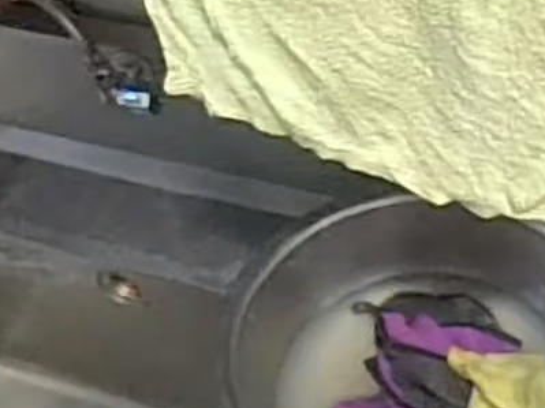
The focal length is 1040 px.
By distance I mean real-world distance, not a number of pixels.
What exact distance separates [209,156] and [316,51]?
0.691m

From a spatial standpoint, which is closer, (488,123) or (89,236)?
(488,123)

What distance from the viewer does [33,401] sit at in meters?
1.321

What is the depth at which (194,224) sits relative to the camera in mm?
1110

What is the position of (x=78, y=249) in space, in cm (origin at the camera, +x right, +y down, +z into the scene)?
(-19.8, 4.6, 110.5)

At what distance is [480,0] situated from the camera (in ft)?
1.757

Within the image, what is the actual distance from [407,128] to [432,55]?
6.7 centimetres

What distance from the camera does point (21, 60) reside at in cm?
133.0

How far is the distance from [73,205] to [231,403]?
16.02 inches

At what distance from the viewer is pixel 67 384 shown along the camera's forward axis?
1341mm

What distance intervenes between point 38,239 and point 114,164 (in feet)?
0.430

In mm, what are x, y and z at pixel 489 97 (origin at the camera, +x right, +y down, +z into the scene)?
(123, -60, 581)

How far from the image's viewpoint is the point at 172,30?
2.144 feet

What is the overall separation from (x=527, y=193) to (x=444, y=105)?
3.04 inches

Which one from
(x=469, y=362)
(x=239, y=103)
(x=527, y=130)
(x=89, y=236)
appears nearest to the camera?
(x=527, y=130)

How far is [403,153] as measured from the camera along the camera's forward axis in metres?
0.652

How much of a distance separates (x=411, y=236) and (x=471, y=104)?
37.8 centimetres

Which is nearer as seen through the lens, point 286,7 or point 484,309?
point 286,7

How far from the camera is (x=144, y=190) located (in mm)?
1156

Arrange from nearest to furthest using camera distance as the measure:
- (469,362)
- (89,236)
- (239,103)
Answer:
(239,103), (469,362), (89,236)

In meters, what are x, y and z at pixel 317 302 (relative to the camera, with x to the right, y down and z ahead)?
(0.041, 0.089, 0.947)

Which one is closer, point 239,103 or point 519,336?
point 239,103

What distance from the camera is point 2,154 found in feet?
4.024
